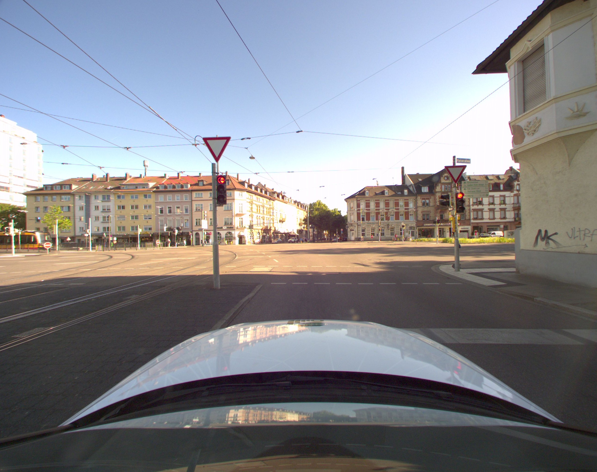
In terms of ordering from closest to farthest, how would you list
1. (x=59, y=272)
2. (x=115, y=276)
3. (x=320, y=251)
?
(x=115, y=276) → (x=59, y=272) → (x=320, y=251)

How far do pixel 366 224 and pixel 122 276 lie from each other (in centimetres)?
5419

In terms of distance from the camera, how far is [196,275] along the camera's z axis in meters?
8.47

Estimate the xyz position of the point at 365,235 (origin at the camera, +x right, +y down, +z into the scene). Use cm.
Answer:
(1620, 19, 5776)

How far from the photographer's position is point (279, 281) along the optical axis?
24.3ft

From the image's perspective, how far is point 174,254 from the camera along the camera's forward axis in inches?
774

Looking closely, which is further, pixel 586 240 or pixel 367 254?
pixel 367 254

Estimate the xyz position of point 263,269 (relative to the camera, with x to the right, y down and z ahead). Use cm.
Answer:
(-169, 149, 967)

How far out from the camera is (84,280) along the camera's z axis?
26.3ft

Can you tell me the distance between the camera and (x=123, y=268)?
11.1m

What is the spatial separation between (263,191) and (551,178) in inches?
2765

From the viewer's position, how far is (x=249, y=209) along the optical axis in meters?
61.3

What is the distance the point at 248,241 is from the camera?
6066 centimetres

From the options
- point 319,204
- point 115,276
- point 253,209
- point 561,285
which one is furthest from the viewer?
point 319,204

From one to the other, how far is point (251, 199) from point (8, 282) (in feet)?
183

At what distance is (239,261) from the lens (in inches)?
529

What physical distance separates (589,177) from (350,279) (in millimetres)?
6662

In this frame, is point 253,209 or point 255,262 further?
point 253,209

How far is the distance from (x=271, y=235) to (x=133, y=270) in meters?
63.6

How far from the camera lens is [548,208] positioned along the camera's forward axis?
264 inches

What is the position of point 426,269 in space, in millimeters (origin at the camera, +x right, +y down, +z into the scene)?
(5368, 1498, 9700)

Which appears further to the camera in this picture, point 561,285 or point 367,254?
point 367,254

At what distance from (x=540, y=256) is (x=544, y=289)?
1.91 metres
